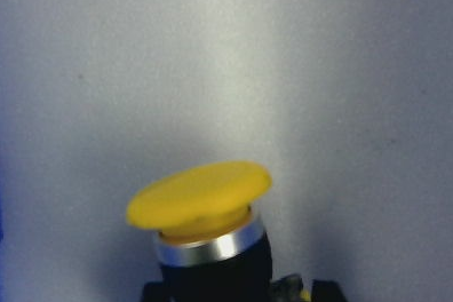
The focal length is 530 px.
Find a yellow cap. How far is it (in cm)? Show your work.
Pixel: (200, 203)
Edge pixels: (129, 222), (270, 184)
Size in the image = √((270 − 129)² + (222 − 184)²) = 146 px
True size ≈ 3.9 cm
Depth = focal length × true size / size in the image = 530 × 3.9 / 146 = 14.2 cm
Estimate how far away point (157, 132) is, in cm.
16.5
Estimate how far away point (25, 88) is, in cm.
16.6
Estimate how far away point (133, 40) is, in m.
0.163
